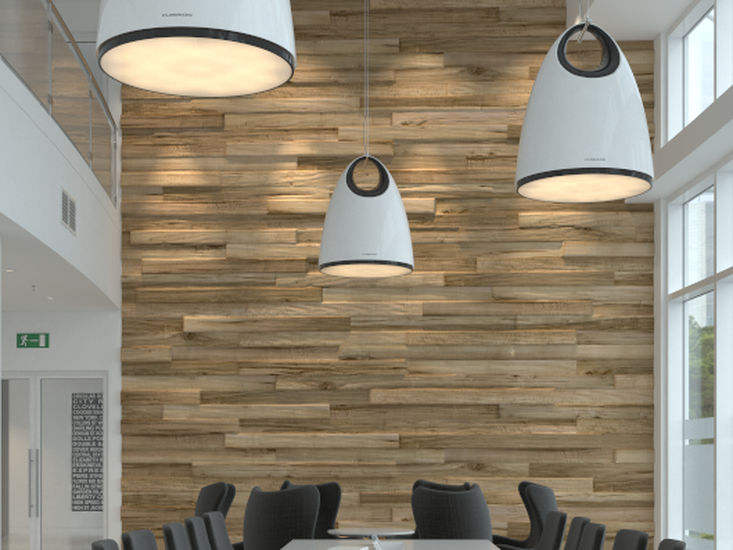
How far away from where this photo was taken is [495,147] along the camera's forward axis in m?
14.5

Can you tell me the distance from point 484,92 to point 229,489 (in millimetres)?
5776

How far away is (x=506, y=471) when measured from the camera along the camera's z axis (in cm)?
1390

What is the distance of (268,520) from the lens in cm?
973

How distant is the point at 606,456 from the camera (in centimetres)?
1386

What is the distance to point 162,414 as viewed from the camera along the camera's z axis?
14206 millimetres

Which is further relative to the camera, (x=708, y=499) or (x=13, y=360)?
(x=13, y=360)

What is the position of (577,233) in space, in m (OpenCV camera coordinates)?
(2.41, -0.46, 14.24)

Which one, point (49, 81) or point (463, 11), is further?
point (463, 11)

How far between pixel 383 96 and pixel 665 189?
11.2 feet

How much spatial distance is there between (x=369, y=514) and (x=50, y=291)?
430 centimetres

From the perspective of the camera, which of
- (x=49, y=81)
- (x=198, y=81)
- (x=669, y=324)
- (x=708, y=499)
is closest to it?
(x=198, y=81)

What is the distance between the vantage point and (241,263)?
14.4 metres

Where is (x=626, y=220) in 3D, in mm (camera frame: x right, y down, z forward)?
(2970, -604, 14212)

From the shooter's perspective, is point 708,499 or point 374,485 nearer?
point 708,499

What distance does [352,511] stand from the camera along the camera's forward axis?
45.7ft

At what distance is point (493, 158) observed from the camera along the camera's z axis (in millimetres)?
14445

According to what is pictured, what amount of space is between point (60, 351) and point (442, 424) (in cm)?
453

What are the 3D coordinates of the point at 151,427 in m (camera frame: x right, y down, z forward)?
(-2.49, 1.76, 14.17)

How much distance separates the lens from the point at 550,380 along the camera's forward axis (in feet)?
46.0

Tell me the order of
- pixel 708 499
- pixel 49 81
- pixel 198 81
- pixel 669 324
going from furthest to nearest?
pixel 669 324 → pixel 708 499 → pixel 49 81 → pixel 198 81

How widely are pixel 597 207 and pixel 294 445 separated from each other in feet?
14.5

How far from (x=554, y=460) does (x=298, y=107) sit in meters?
5.03
